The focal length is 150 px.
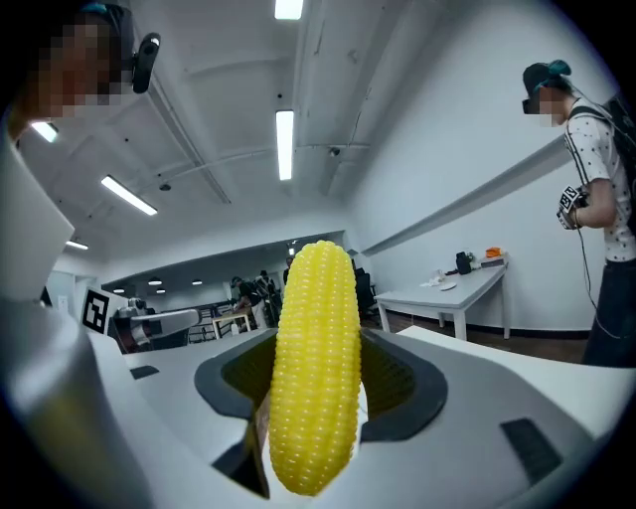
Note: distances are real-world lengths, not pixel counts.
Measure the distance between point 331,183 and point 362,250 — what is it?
1667mm

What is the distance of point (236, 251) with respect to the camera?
3.256 m

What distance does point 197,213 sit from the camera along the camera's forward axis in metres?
3.089

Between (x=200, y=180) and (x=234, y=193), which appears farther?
(x=234, y=193)

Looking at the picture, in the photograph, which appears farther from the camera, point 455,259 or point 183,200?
point 183,200

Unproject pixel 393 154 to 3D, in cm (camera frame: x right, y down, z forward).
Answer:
(106.4, -142.8, 178.6)

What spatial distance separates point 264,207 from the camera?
3.421m

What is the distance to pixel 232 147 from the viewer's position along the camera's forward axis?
1964mm

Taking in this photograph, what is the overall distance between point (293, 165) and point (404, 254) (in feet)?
8.478

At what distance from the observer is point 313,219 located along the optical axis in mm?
3551

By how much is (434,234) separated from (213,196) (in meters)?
4.298

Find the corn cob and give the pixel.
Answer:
[314,368]

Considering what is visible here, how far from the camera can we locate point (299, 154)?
2.422 metres

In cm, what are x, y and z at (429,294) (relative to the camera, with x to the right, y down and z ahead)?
(86.5, 31.4, 99.2)

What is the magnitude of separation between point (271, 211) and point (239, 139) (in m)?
1.744

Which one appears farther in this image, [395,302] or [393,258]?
[393,258]

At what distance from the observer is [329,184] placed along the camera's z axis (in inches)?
126.62

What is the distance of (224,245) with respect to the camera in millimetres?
3144
